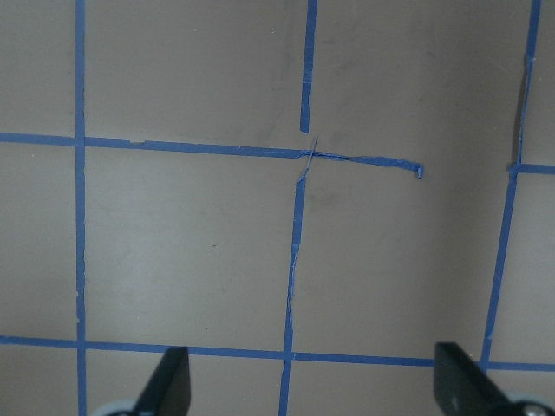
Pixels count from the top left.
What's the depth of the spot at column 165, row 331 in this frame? 47.0 centimetres
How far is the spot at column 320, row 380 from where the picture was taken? 48.2 centimetres
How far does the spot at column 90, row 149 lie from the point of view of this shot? 43.7 centimetres
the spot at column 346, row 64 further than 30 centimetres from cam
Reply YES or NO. YES
